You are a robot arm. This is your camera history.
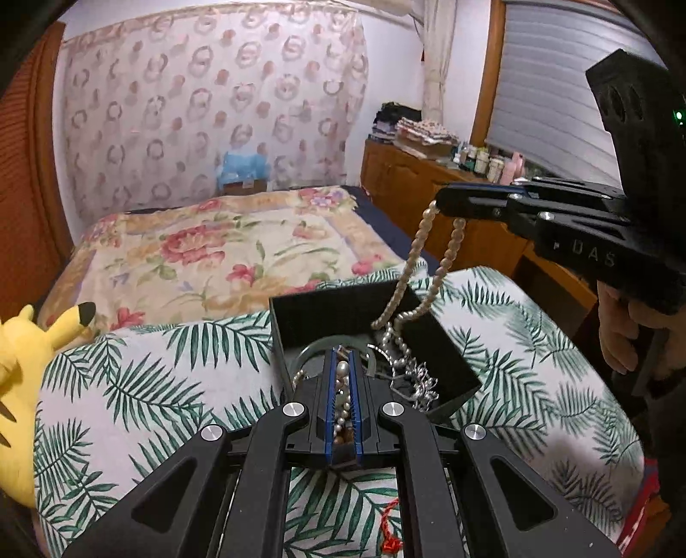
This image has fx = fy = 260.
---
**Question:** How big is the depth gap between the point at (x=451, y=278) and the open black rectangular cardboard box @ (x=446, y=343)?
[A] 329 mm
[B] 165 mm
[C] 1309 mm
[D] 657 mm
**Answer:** B

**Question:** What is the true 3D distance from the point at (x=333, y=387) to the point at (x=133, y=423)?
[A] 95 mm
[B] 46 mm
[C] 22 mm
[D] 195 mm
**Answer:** D

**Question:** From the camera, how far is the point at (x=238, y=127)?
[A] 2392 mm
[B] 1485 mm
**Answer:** B

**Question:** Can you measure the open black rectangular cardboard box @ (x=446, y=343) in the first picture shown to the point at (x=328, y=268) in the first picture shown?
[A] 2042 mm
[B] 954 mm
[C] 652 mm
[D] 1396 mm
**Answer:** C

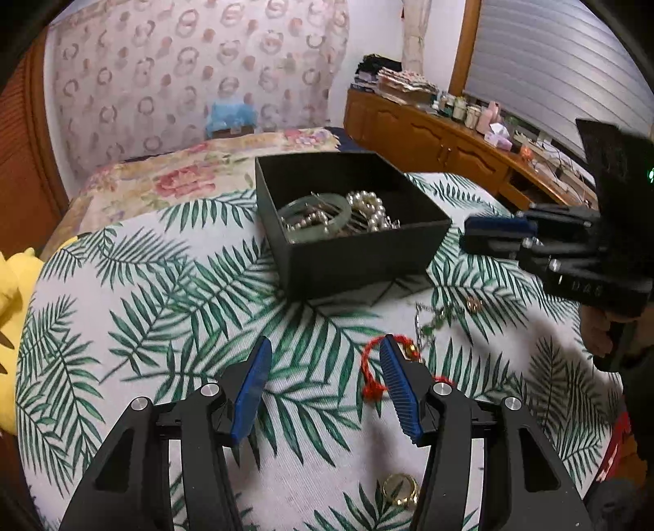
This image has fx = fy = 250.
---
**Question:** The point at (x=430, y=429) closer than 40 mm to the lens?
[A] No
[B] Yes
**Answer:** A

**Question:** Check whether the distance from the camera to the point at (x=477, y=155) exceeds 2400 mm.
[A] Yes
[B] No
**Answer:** B

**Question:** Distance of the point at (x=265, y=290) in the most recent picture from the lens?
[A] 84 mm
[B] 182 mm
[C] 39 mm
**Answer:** B

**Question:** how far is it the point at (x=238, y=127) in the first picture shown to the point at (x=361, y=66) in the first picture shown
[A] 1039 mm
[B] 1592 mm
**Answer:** A

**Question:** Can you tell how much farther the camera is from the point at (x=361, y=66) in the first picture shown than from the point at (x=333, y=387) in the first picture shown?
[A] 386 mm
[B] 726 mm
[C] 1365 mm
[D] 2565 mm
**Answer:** C

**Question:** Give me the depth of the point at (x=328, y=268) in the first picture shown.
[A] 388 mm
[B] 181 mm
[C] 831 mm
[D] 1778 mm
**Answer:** C

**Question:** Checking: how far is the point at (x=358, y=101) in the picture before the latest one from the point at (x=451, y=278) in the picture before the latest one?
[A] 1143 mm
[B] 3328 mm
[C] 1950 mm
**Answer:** C

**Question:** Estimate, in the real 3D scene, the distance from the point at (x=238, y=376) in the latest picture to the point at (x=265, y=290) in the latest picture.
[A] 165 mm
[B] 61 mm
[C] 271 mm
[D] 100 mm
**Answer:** D

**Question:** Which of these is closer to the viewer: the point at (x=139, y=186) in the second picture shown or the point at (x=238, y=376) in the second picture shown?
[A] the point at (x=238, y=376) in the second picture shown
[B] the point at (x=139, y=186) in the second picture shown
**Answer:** A

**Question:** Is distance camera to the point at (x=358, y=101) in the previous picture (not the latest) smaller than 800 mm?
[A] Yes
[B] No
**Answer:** B

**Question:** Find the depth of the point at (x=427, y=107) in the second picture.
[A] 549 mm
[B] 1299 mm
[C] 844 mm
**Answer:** B

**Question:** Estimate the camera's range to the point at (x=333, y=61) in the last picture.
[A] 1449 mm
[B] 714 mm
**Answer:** A

